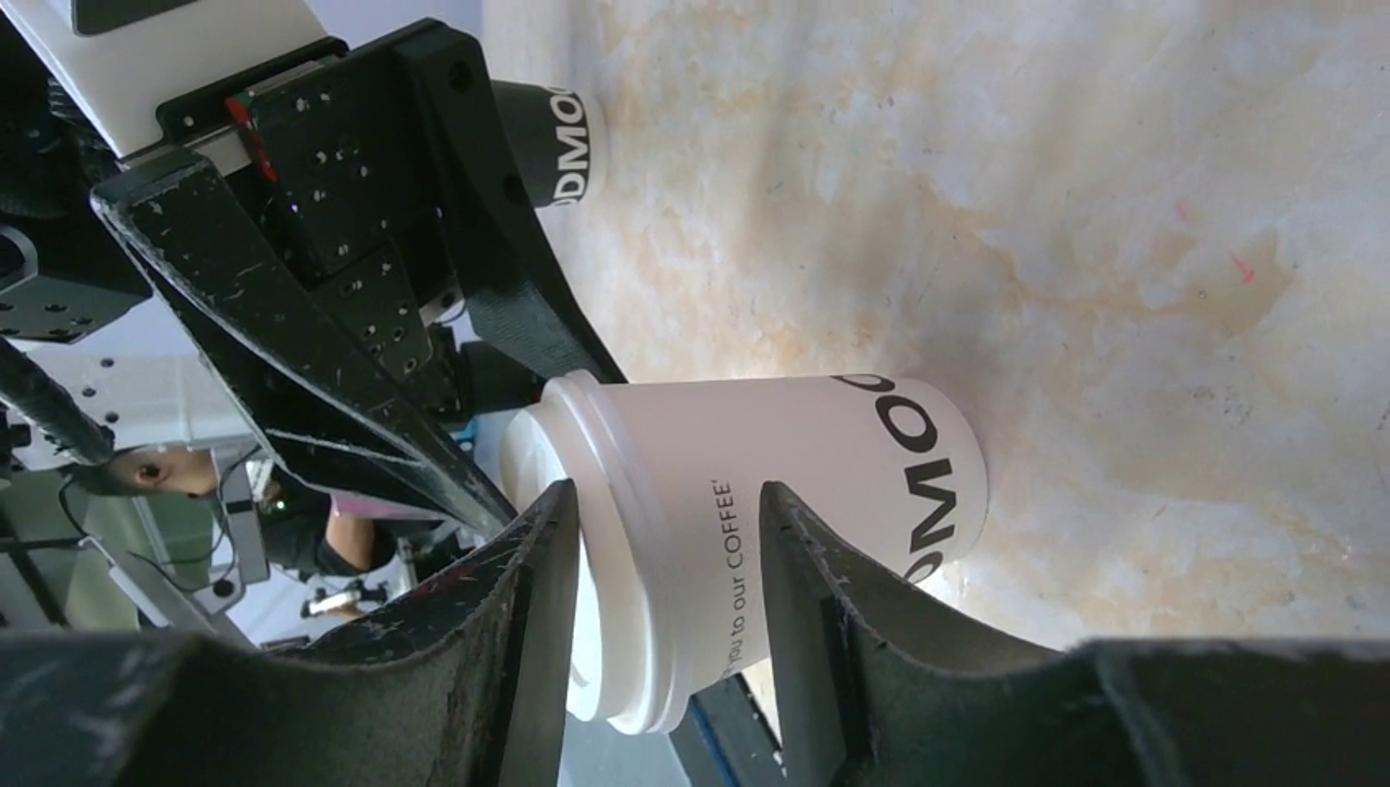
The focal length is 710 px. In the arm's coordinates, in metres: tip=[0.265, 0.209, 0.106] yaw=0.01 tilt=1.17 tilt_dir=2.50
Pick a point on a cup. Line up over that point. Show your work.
Cup: pixel (820, 476)
Where the gripper would land: (676, 496)
Offset right in the picture ≈ 0.000 m
Offset up in the picture ≈ -0.003 m
Picture right, in the arm's axes = (cos(yaw), sin(yaw)) = (cos(0.01), sin(0.01)) = (1.000, 0.010)
Picture up, in the arm's axes = (-sin(yaw), cos(yaw)) = (-0.010, 1.000)
Move = offset right * picture right + offset up * picture up = 0.000 * (1.000, 0.010) + (-0.003) * (-0.010, 1.000) = (0.000, -0.003) m
Target = tip + move = (0.265, 0.209) + (0.000, -0.003) = (0.265, 0.206) m
Length of the move = sqrt(0.000^2 + (-0.003)^2) = 0.003 m
Lined up to begin with (within 0.02 m)? 0.003 < 0.02, so yes
